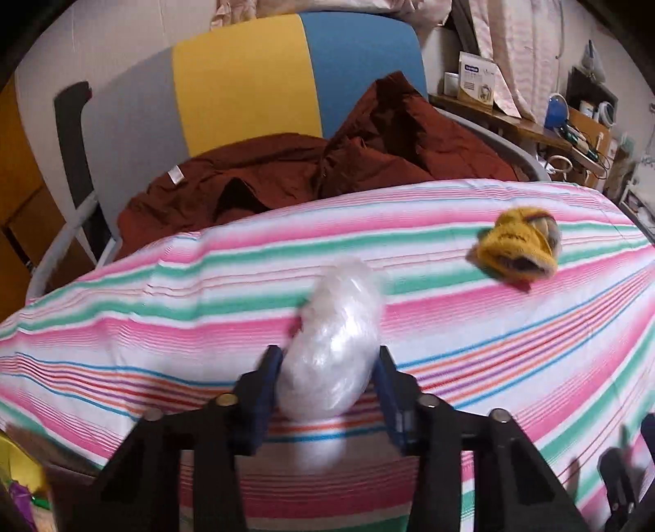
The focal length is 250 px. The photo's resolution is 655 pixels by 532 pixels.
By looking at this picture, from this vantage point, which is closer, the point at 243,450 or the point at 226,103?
the point at 243,450

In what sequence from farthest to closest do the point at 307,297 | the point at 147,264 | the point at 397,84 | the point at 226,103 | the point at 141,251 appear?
the point at 226,103 > the point at 397,84 > the point at 141,251 > the point at 147,264 > the point at 307,297

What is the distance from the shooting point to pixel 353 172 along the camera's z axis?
360 millimetres

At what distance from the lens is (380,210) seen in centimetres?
21.3

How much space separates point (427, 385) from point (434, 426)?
0.187 ft

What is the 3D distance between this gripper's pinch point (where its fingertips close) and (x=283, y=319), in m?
0.033

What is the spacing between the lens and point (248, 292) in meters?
0.161

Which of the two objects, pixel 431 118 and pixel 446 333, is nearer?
pixel 446 333

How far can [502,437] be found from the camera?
0.052m

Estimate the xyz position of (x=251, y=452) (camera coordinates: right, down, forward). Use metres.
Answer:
(-0.023, 0.051, 0.063)

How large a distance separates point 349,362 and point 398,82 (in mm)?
589

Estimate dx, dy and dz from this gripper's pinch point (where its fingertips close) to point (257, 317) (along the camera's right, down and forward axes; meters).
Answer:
(-0.041, -0.016, 0.018)

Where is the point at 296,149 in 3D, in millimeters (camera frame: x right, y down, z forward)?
(-75, -354, 581)

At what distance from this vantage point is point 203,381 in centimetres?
12.0

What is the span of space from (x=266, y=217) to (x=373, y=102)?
45.6 cm

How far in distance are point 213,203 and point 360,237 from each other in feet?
1.406

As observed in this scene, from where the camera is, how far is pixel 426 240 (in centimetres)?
18.5

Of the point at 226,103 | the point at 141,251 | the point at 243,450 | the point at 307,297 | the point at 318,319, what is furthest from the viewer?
the point at 226,103

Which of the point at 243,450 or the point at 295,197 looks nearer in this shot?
the point at 243,450

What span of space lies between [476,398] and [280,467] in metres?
0.104

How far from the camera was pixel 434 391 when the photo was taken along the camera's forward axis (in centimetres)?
11.2

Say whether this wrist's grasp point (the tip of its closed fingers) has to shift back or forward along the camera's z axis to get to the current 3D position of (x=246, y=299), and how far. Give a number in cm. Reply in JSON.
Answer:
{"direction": "forward", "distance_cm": 2.8}

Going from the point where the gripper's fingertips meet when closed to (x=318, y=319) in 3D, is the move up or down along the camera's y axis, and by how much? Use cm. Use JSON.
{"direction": "up", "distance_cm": 2.1}

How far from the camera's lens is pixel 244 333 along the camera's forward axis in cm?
14.1

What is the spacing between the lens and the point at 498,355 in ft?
0.393

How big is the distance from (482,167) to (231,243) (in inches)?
21.27

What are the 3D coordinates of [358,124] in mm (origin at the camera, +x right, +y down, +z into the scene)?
(77, -370, 487)
